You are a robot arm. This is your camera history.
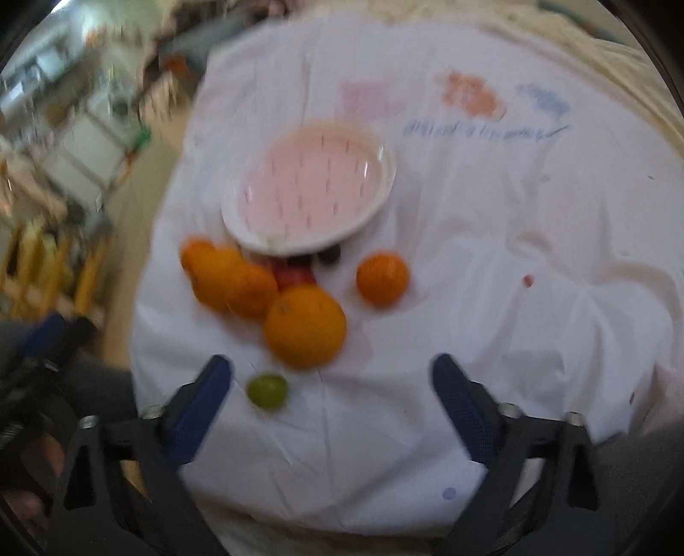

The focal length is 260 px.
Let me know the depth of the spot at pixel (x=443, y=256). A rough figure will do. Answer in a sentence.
From the viewpoint of this photo, the spot at pixel (x=443, y=256) is 21 cm away.
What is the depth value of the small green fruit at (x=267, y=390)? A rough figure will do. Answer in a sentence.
The z-distance from the camera to the small green fruit at (x=267, y=390) is 18 cm.
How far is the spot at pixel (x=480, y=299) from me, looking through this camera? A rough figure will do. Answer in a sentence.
From the lens, the spot at pixel (x=480, y=299) is about 18 cm away.
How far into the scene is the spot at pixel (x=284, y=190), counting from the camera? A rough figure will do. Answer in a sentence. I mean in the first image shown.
The spot at pixel (x=284, y=190) has a depth from the camera of 30 cm.
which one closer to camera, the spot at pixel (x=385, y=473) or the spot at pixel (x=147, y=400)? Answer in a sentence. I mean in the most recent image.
Comparing the spot at pixel (x=385, y=473) and the spot at pixel (x=147, y=400), the smaller distance from the camera belongs to the spot at pixel (x=385, y=473).
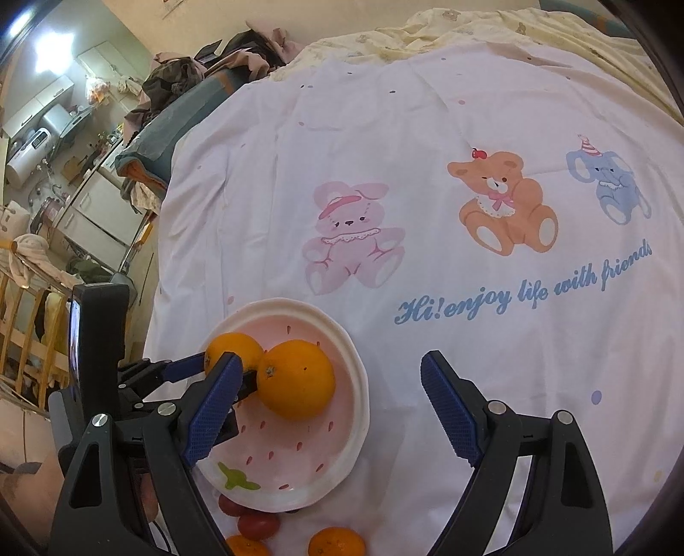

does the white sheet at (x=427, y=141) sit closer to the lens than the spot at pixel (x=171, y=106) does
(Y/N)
Y.
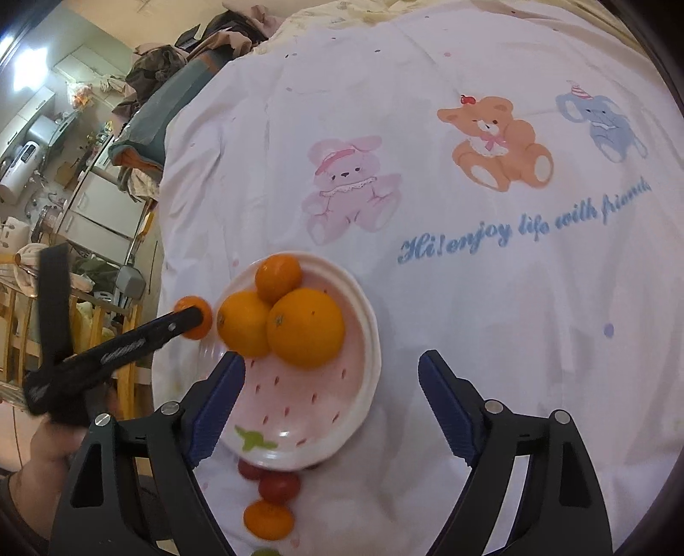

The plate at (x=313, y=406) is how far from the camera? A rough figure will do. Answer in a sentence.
The plate at (x=313, y=406) has a depth from the camera of 21 cm.
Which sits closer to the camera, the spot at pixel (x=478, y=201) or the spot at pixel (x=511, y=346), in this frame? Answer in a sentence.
Weighing the spot at pixel (x=478, y=201) against the spot at pixel (x=511, y=346) for camera distance, the nearer is the spot at pixel (x=511, y=346).
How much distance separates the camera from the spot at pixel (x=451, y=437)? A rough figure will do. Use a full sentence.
The camera's distance to the spot at pixel (x=451, y=437) comes out to 7 cm.
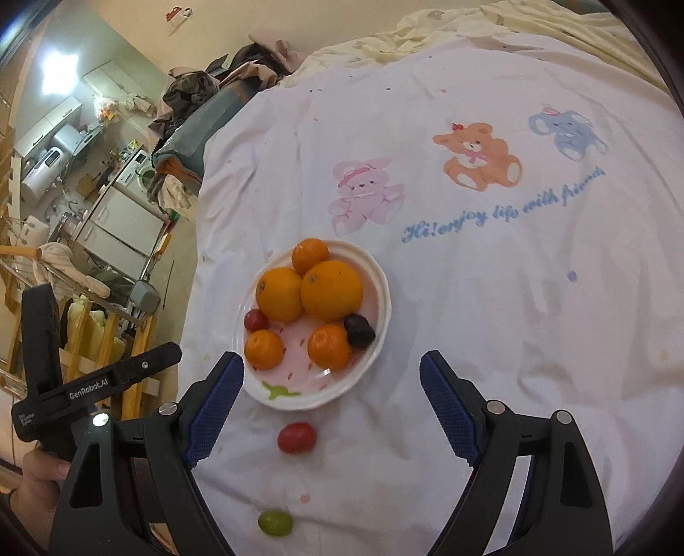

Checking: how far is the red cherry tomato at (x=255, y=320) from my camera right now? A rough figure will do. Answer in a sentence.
The depth at the red cherry tomato at (x=255, y=320) is 30 cm.
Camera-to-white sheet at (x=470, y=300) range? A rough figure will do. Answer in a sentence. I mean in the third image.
The white sheet at (x=470, y=300) appears at a camera distance of 17 cm.
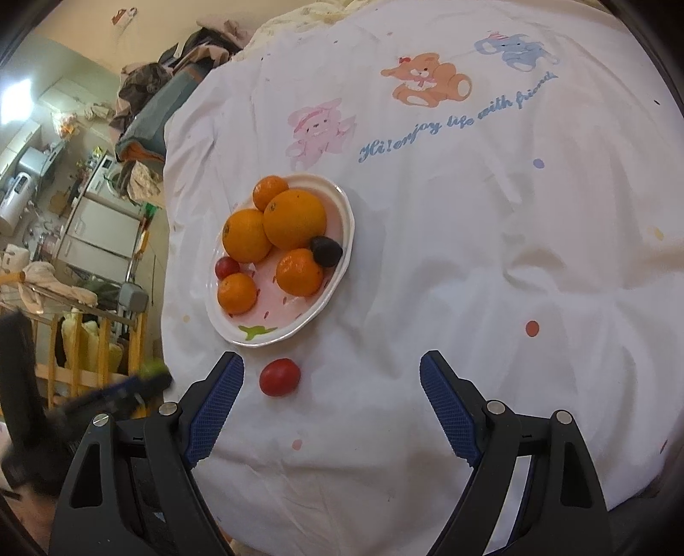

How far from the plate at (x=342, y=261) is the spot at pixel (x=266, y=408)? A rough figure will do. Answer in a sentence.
A string stretched from the spot at pixel (x=266, y=408) to the plate at (x=342, y=261) would measure 15 cm.
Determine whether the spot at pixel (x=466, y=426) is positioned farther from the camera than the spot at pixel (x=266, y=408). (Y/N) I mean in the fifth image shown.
N.
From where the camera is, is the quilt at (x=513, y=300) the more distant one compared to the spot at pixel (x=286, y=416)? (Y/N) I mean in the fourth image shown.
N.
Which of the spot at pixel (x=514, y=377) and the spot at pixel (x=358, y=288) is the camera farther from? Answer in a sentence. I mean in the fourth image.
Ranking the spot at pixel (x=514, y=377) and the spot at pixel (x=358, y=288) by depth, the farther comes out as the spot at pixel (x=358, y=288).
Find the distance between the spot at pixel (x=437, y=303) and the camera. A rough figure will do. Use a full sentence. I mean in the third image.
The camera's distance to the spot at pixel (x=437, y=303) comes out to 18 cm.
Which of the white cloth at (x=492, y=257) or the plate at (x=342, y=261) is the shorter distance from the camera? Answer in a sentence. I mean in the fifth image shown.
Between the white cloth at (x=492, y=257) and the plate at (x=342, y=261), the one that comes first in depth is the white cloth.
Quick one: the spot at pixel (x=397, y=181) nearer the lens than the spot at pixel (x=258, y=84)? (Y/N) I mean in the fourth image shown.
Y.
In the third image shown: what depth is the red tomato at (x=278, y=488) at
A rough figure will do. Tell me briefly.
The red tomato at (x=278, y=488) sits 17 cm from the camera.
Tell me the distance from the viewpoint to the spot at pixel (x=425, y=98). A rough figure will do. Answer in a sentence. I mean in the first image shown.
The spot at pixel (x=425, y=98) lies at roughly 30 cm from the camera.
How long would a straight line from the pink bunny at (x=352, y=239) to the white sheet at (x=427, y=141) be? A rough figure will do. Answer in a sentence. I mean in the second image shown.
The estimated distance from the white sheet at (x=427, y=141) to the pink bunny at (x=352, y=239) is 17 cm.
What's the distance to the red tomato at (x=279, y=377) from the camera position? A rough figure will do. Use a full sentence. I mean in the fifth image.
The camera's distance to the red tomato at (x=279, y=377) comes out to 22 cm.
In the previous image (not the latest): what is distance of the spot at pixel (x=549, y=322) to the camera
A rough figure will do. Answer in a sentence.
The camera sees the spot at pixel (x=549, y=322) at a depth of 16 cm.
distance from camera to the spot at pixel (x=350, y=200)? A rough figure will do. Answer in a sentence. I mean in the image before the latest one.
In camera coordinates, the spot at pixel (x=350, y=200) has a depth of 35 cm.
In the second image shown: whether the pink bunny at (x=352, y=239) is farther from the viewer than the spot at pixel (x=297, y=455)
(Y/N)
Y.
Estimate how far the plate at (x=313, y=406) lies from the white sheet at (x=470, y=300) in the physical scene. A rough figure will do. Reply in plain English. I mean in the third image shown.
Straight-line distance, the white sheet at (x=470, y=300) to the plate at (x=313, y=406): 15 cm.
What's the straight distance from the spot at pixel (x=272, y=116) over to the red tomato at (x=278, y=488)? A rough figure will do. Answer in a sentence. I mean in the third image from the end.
The vector from the spot at pixel (x=272, y=116) to the red tomato at (x=278, y=488) has a length of 45 cm.
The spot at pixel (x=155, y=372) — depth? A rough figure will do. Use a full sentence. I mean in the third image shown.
The camera's distance to the spot at pixel (x=155, y=372) comes out to 30 cm.
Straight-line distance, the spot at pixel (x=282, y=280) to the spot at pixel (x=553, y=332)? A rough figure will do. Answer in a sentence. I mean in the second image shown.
Measured in 3D, the distance from the spot at pixel (x=282, y=280) to the spot at pixel (x=553, y=332) is 26 cm.
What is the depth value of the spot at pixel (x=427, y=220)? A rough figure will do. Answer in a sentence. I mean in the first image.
From where the picture was taken, the spot at pixel (x=427, y=220) is about 23 cm away.
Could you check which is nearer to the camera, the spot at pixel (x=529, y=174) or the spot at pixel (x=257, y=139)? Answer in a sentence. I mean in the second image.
Out of the spot at pixel (x=529, y=174) and the spot at pixel (x=257, y=139), closest to the camera is the spot at pixel (x=529, y=174).
